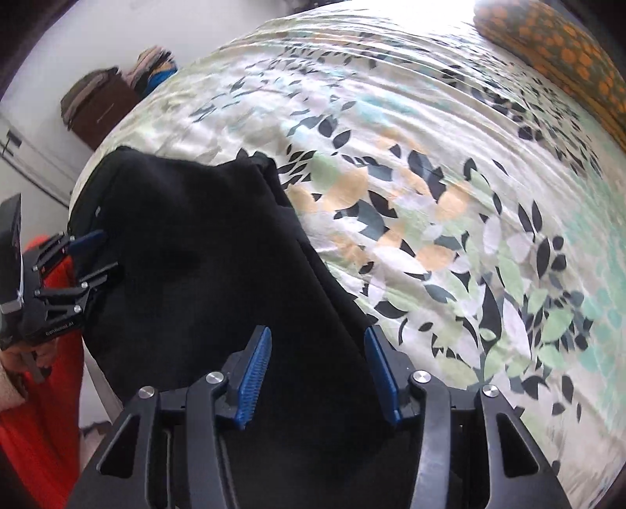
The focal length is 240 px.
distance camera to pixel column 429, row 173 - 19.5cm
pixel column 177, row 83 camera range - 39.1cm
3D distance between pixel column 368, row 188 and pixel column 192, row 292 - 16.6cm
distance from pixel column 429, row 173 to pixel column 180, row 284 - 23.8cm
pixel column 393, row 325 ↔ pixel column 166, row 403 distance - 13.8cm
pixel column 166, row 403 depth estimate - 6.4cm
estimated depth of pixel column 192, row 292 - 16.6cm
pixel column 368, row 188 vs pixel column 393, row 325 farther - pixel column 368, row 188
